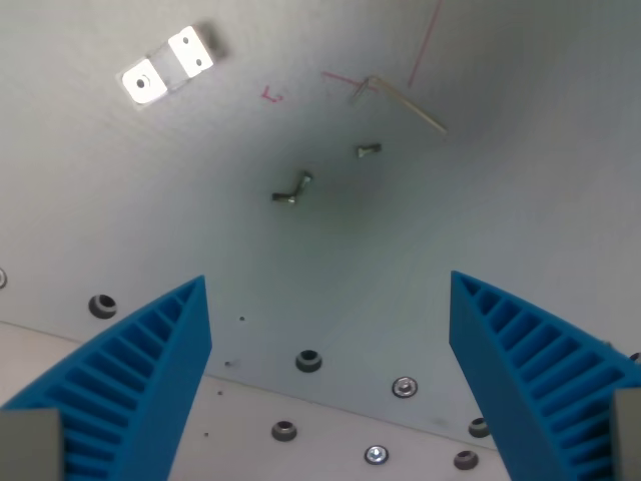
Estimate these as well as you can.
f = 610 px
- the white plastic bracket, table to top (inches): 1
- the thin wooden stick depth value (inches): 14
